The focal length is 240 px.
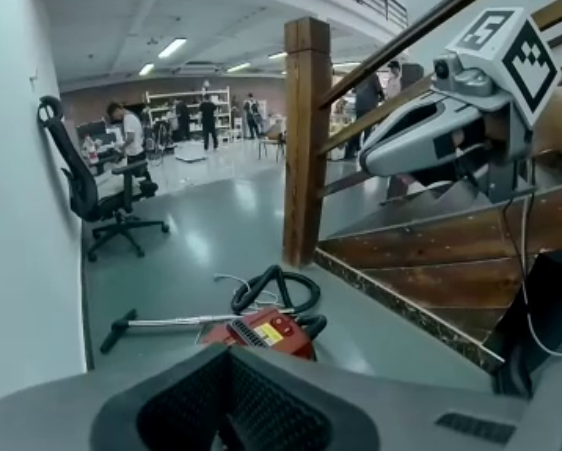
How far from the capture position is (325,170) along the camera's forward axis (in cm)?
121.1

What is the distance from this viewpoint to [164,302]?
3.593 ft

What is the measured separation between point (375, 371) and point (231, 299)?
0.744 m

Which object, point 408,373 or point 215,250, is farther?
point 215,250

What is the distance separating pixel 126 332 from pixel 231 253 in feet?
2.718

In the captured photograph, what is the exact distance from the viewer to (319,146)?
112.2 centimetres

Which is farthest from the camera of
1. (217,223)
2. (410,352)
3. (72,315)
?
(217,223)

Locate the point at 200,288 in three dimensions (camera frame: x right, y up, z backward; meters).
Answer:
(-0.439, -0.352, -1.226)

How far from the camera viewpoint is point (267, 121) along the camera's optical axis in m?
5.794

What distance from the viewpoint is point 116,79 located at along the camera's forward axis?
429.1 cm

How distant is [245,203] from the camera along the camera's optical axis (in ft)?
7.808

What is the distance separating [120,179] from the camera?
1306 millimetres

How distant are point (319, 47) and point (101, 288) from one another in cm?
170.3

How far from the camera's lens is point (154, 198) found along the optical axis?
7.949 ft

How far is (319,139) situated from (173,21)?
398.4 cm

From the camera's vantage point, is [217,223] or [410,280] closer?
[410,280]

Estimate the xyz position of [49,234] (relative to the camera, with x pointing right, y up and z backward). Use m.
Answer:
(-1.030, -0.038, -0.746)

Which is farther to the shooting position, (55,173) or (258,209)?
(258,209)

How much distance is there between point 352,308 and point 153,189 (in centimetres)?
144.6

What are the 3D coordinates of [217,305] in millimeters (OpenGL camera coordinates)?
(-311, -409, -1126)

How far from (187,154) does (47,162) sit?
4.238 meters

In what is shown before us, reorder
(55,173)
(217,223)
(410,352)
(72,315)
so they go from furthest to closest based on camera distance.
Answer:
1. (217,223)
2. (55,173)
3. (410,352)
4. (72,315)

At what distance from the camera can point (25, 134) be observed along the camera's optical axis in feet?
2.134
